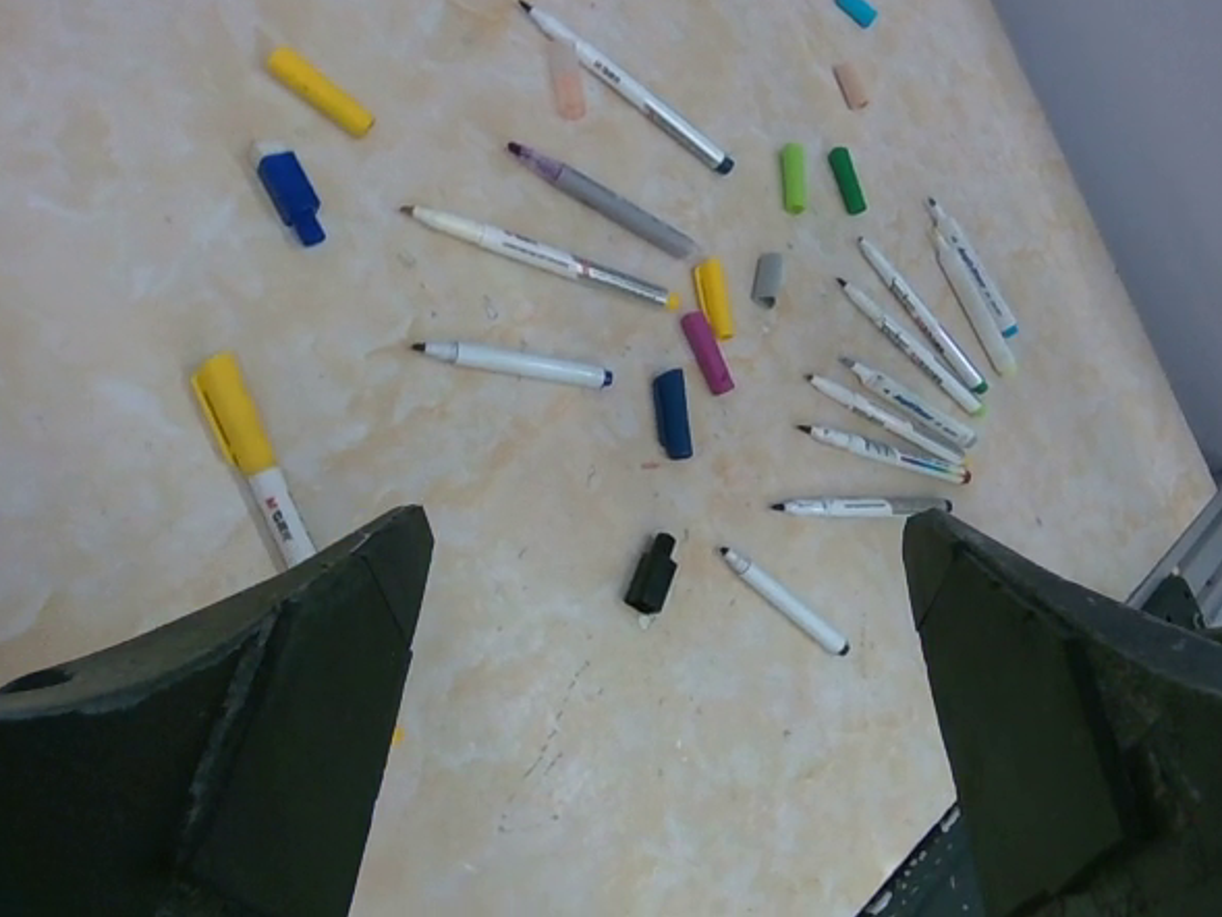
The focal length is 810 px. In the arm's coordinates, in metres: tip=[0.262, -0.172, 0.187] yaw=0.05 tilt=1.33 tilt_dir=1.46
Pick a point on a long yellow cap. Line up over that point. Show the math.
Long yellow cap: at (218, 382)
Going straight down, the gripper lands at: (414, 647)
Gap right in the picture ≈ -0.078 m
Gap up in the picture ≈ 0.075 m
Picture right, in the arm's axes = (cos(yaw), sin(yaw)) = (cos(0.05), sin(0.05)) = (0.999, 0.050)
Picture up, in the arm's axes = (-sin(yaw), cos(yaw)) = (-0.050, 0.999)
Move = gap right × picture right + gap up × picture up = -0.078 × (0.999, 0.050) + 0.075 × (-0.050, 0.999) = (-0.082, 0.071) m
New position = tip + move = (0.262, -0.172) + (-0.082, 0.071) = (0.180, -0.101) m
Length of the move = √((-0.082)² + 0.071²) = 0.108 m
Lined up before moving (within 0.02 m)? 0.108 ≥ 0.02, so no
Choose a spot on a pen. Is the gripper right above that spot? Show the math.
Pen: at (679, 129)
Going straight down, the gripper lands at: (414, 647)
Gap right in the picture ≈ 0.100 m
Gap up in the picture ≈ 0.270 m
Picture right, in the arm's axes = (cos(yaw), sin(yaw)) = (cos(0.05), sin(0.05)) = (0.999, 0.050)
Picture up, in the arm's axes = (-sin(yaw), cos(yaw)) = (-0.050, 0.999)
Move = gap right × picture right + gap up × picture up = 0.100 × (0.999, 0.050) + 0.270 × (-0.050, 0.999) = (0.086, 0.275) m
New position = tip + move = (0.262, -0.172) + (0.086, 0.275) = (0.348, 0.103) m
Length of the move = √(0.086² + 0.275²) = 0.288 m
Lined up (within 0.02 m)? 0.288 ≥ 0.02, so no
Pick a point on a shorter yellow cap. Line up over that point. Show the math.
Shorter yellow cap: at (710, 281)
Going straight down, the gripper lands at: (414, 647)
Gap right in the picture ≈ 0.120 m
Gap up in the picture ≈ 0.186 m
Picture right, in the arm's axes = (cos(yaw), sin(yaw)) = (cos(0.05), sin(0.05)) = (0.999, 0.050)
Picture up, in the arm's axes = (-sin(yaw), cos(yaw)) = (-0.050, 0.999)
Move = gap right × picture right + gap up × picture up = 0.120 × (0.999, 0.050) + 0.186 × (-0.050, 0.999) = (0.111, 0.192) m
New position = tip + move = (0.262, -0.172) + (0.111, 0.192) = (0.373, 0.020) m
Length of the move = √(0.111² + 0.192²) = 0.222 m
Lined up before moving (within 0.02 m)? 0.222 ≥ 0.02, so no
